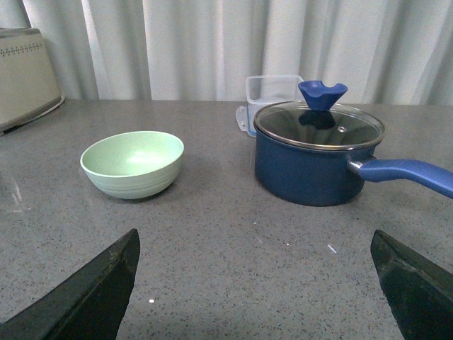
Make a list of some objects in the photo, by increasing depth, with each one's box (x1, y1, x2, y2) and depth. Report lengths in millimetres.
blue pot with lid: [253, 81, 453, 206], 312 mm
light green bowl: [80, 131, 184, 199], 425 mm
beige appliance: [0, 28, 64, 135], 609 mm
white curtain: [0, 0, 453, 105], 712 mm
clear plastic container: [236, 75, 304, 137], 735 mm

